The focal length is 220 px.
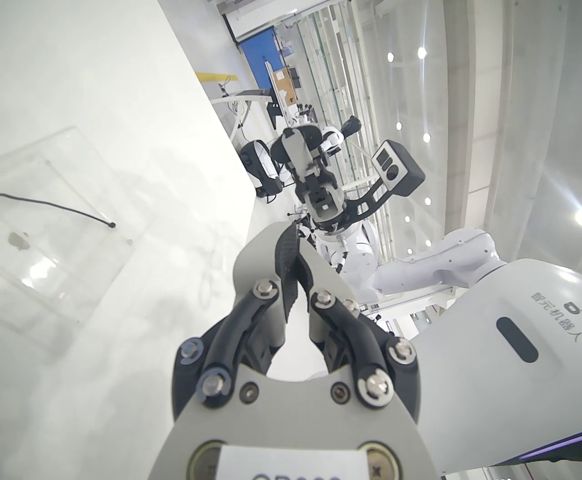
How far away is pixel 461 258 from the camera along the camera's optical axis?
474 mm

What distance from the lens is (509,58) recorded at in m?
2.835

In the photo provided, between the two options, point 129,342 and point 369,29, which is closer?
point 129,342

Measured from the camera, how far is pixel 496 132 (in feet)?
12.074

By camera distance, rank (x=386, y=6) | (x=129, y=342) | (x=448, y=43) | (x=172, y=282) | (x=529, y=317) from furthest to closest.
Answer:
(x=386, y=6), (x=448, y=43), (x=529, y=317), (x=172, y=282), (x=129, y=342)

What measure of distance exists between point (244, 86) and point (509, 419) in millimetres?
4763

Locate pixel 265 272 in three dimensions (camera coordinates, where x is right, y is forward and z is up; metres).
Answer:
(-0.014, 0.100, -0.015)

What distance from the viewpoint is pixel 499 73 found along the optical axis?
310.3 cm

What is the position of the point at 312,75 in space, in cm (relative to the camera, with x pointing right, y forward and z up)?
(40.6, 511.7, 397.0)

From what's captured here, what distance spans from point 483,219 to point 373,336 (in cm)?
642.1

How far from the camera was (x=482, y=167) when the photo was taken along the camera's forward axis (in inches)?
160.24

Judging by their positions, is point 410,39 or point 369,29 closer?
point 410,39

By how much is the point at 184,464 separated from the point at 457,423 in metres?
0.425

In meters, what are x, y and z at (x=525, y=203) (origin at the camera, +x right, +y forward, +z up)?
(4.144, 3.629, 0.650)

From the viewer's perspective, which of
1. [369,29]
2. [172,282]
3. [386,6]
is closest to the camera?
[172,282]

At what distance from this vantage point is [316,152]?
0.787ft

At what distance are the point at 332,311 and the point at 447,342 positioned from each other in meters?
0.407

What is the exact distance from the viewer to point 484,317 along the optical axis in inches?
13.29

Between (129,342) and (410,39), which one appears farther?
(410,39)

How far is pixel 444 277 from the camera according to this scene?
52.2 centimetres

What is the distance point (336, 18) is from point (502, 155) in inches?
175.19

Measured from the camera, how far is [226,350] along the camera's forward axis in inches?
2.59

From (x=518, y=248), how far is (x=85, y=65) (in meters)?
6.238
